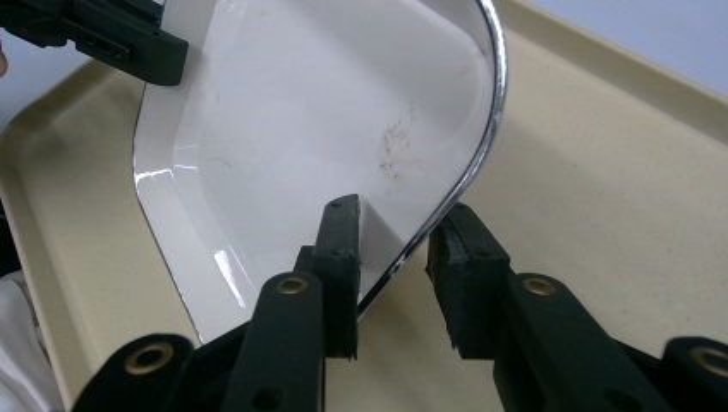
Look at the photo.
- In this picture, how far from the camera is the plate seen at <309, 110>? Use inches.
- 5.1 in
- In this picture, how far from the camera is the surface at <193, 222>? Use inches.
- 6.8 in
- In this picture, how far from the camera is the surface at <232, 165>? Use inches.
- 6.4 in
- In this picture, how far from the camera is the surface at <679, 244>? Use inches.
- 5.1 in
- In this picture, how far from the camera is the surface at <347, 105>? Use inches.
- 4.6 in
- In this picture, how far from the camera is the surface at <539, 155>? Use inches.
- 6.1 in
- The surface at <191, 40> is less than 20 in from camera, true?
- Yep
